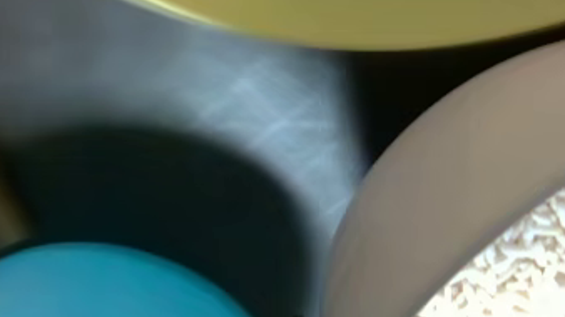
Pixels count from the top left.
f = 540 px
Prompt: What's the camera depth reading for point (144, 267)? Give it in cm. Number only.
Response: 14.2

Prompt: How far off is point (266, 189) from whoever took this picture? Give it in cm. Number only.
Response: 13.5

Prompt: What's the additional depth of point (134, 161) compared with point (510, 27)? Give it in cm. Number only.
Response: 3.8

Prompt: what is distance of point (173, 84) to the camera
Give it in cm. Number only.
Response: 12.5

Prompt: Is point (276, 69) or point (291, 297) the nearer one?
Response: point (276, 69)

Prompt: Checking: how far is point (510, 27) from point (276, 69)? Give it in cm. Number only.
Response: 4.9

